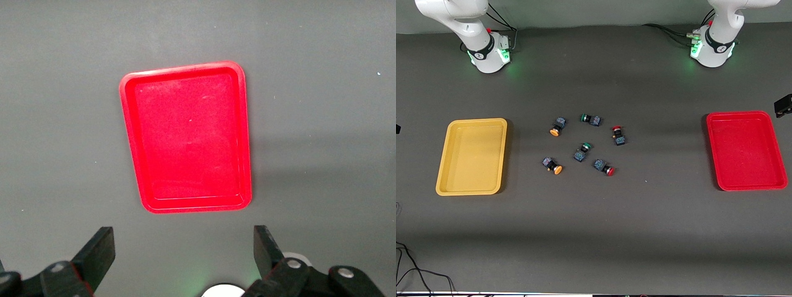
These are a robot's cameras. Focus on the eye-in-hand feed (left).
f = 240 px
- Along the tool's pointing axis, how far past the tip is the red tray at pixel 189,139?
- 39.1 cm
